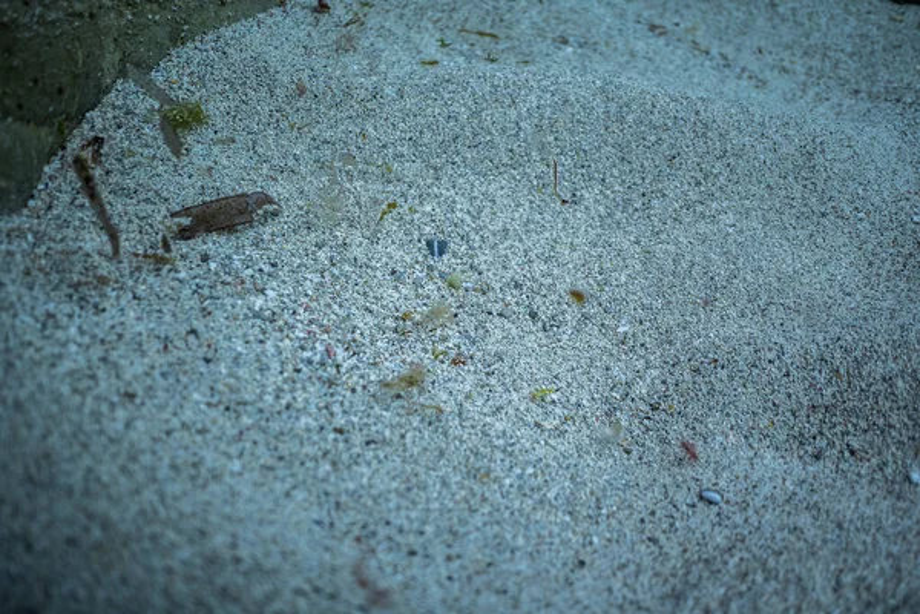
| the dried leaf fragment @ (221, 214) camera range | 17.5 inches. |
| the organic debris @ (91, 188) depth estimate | 15.8 inches. |
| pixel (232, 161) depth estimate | 18.6 inches. |
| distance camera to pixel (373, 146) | 19.8 inches. |
